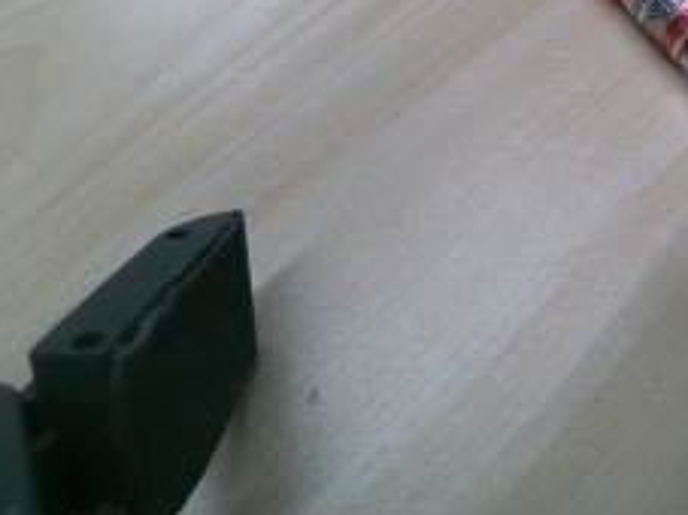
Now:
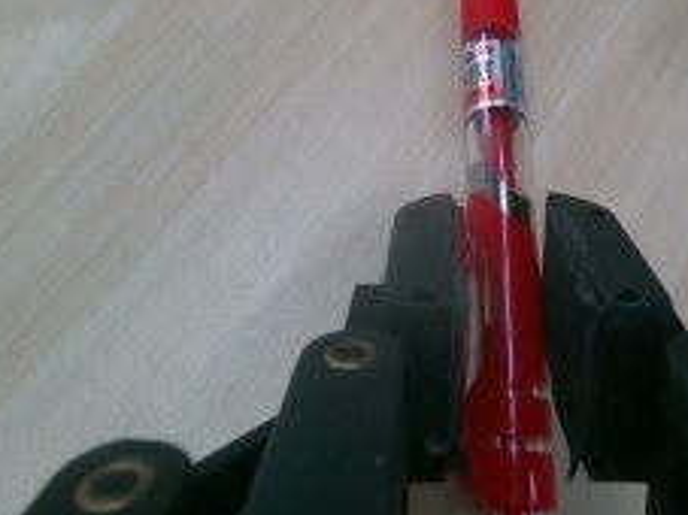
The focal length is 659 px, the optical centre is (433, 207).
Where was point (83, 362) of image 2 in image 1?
out of view
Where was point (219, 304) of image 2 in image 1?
out of view
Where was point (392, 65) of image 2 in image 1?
out of view
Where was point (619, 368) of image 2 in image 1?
on the gripper
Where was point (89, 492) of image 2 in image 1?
on the gripper
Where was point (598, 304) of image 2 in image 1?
on the gripper
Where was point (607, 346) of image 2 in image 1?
on the gripper
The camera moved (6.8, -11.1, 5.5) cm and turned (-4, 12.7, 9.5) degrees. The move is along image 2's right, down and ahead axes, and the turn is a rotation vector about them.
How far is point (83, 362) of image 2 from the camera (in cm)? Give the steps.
Match in image 1: out of view, so can't triangulate
Depth by eye ≈ 10.1 cm
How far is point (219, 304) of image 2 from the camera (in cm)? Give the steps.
Match in image 1: out of view, so can't triangulate
Depth by eye ≈ 10.7 cm
